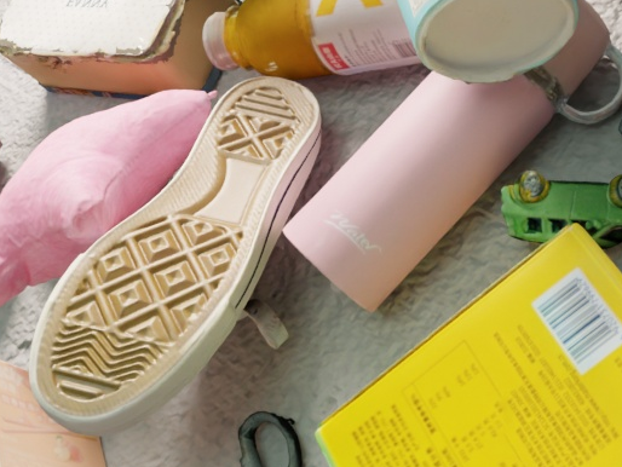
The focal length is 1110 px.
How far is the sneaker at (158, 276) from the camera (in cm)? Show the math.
Edges: (318, 105), (45, 412)
Physical span across the line of sight ~ 22.7 cm
Apparent span = sqrt((318 - 45)**2 + (412 - 105)**2) = 411 px
Distance from the camera = focal length * physical span / apparent span = 1110 * 22.7 / 411 = 61.3 cm
